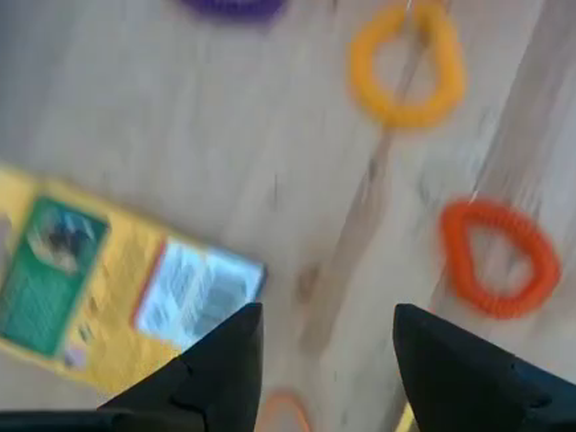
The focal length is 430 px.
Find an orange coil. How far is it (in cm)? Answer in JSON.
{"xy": [499, 259], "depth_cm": 18.8}
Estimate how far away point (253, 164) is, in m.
0.185
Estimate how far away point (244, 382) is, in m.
0.081
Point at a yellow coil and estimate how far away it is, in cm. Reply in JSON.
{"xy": [401, 60], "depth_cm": 18.5}
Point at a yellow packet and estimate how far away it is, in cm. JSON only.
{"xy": [97, 292], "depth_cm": 17.5}
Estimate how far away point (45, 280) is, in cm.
17.4
